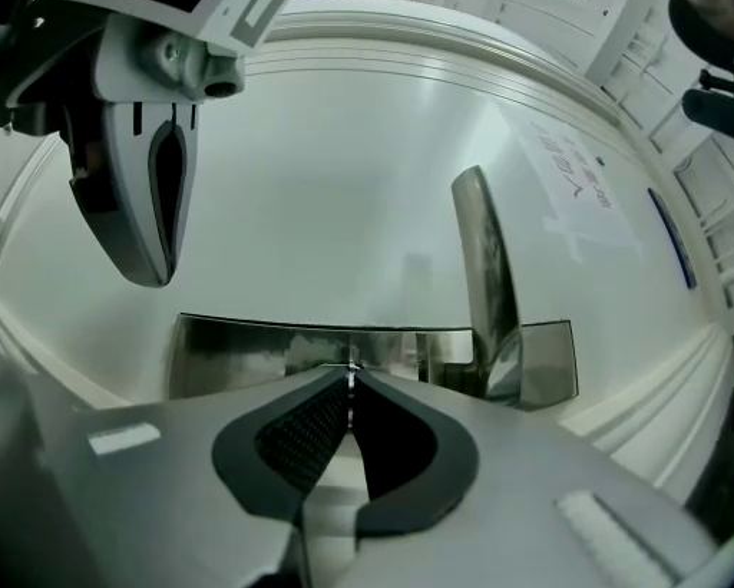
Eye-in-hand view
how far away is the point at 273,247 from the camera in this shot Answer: 163 mm
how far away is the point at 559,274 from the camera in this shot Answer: 178 mm
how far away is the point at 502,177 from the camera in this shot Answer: 208 mm
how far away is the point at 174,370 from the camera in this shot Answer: 122 mm
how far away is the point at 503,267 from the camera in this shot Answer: 94 mm
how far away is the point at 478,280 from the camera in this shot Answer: 104 mm
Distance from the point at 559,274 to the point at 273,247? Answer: 274 mm
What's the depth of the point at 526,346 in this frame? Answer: 153 mm
